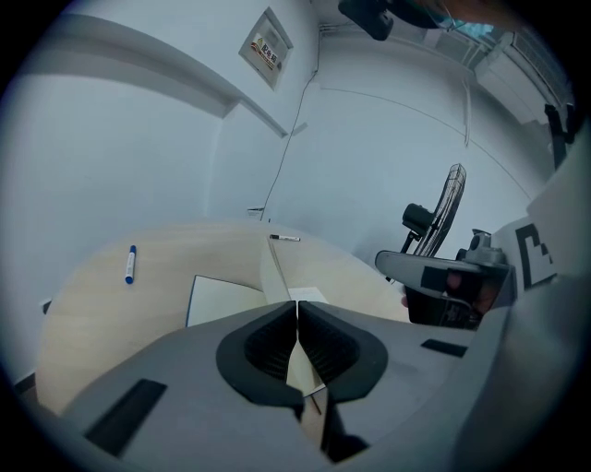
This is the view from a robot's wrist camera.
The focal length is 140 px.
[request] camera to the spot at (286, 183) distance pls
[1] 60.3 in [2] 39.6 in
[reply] [1] 60.3 in
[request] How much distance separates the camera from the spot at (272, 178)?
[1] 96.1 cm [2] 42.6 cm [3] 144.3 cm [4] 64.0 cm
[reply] [3] 144.3 cm
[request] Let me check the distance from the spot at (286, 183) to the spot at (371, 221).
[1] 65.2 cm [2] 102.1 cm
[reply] [2] 102.1 cm
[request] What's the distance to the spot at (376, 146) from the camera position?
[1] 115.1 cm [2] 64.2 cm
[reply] [1] 115.1 cm
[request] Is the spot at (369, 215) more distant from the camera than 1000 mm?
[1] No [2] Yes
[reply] [2] Yes
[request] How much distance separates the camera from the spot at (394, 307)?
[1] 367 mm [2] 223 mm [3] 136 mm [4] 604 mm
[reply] [1] 367 mm
